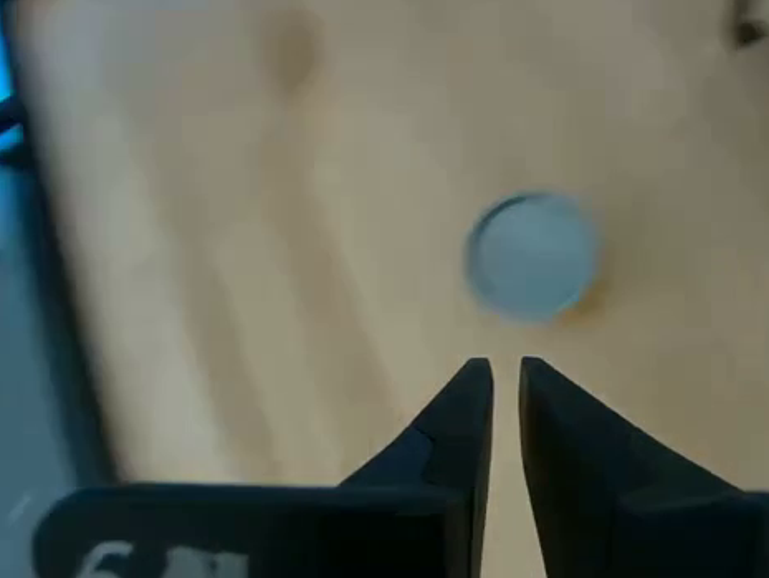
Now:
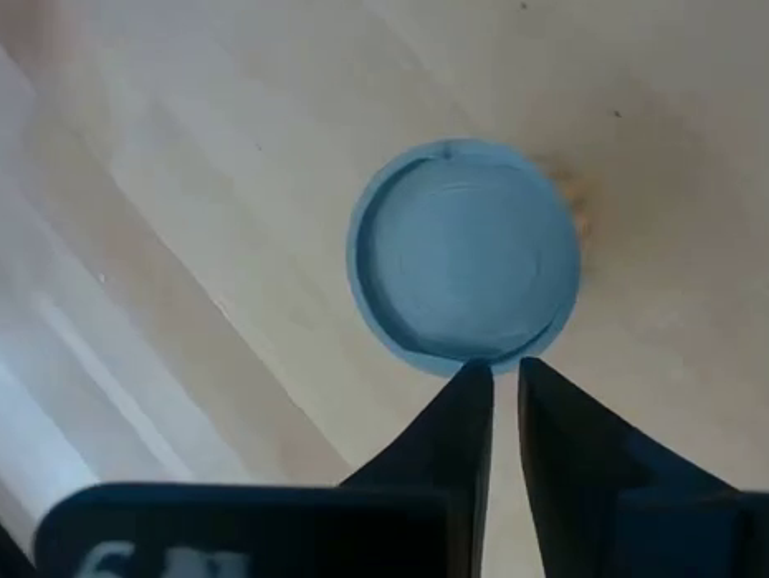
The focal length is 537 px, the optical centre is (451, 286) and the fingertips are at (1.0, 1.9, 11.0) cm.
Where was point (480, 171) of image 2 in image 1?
[549, 208]
